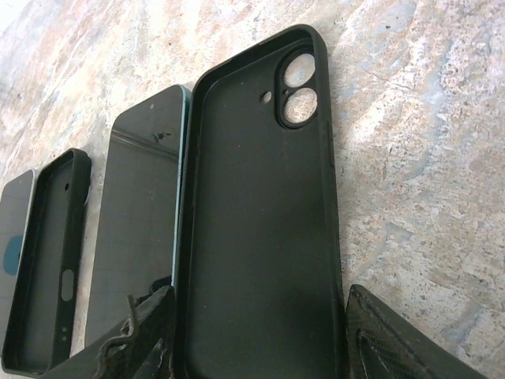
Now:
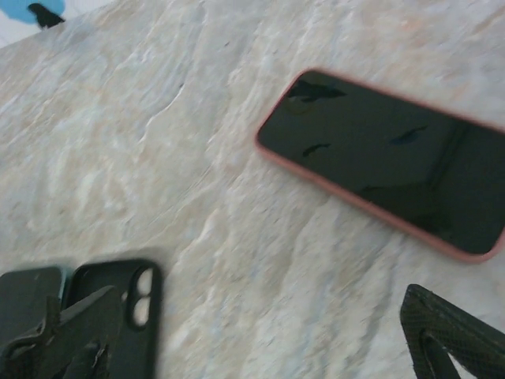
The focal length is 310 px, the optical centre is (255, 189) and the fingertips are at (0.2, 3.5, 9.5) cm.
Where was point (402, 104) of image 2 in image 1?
out of view
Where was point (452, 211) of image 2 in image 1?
out of view
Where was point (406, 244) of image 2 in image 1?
out of view
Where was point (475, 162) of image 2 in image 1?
out of view
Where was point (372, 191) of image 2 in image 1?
out of view
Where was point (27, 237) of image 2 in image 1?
[136, 84]
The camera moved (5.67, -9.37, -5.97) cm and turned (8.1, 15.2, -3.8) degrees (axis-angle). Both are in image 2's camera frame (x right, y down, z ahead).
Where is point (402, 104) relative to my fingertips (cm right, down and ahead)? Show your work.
Match in image 1: out of view, so can't triangulate
Depth ~ 18.4 cm
Right of the camera = (x - centre x) * depth / focal length = (402 - 255) * 18.4 / 310 = 8.7 cm
Down from the camera = (y - centre y) * depth / focal length = (104 - 189) * 18.4 / 310 = -5.0 cm
Offset = (right, down, depth) - fingertips = (8.7, -5.0, 18.4) - (0.2, 3.5, 9.5) = (8.5, -8.5, 8.9) cm
Between the fingers? no
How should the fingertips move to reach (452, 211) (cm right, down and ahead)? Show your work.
Match in image 1: out of view, so can't triangulate
Depth ~ 15.2 cm
Right of the camera = (x - centre x) * depth / focal length = (452 - 255) * 15.2 / 310 = 9.7 cm
Down from the camera = (y - centre y) * depth / focal length = (211 - 189) * 15.2 / 310 = 1.1 cm
Offset = (right, down, depth) - fingertips = (9.7, 1.1, 15.2) - (0.2, 3.5, 9.5) = (9.5, -2.4, 5.7) cm
Between the fingers? no
